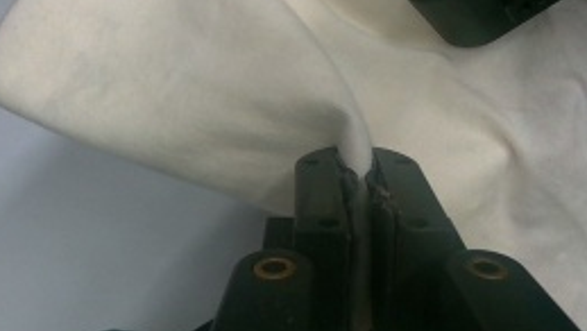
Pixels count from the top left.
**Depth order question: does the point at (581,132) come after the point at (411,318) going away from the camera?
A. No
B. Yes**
B

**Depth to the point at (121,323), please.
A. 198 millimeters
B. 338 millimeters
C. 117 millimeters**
A

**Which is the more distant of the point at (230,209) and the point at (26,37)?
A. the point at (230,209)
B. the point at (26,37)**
A

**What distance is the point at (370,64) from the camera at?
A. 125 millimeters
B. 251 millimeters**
A

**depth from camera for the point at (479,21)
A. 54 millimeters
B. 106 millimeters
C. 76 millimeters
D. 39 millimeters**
B

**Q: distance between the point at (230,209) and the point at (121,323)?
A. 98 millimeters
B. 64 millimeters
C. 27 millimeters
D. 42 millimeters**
B

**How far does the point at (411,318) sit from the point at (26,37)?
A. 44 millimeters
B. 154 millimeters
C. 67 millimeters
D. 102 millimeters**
D

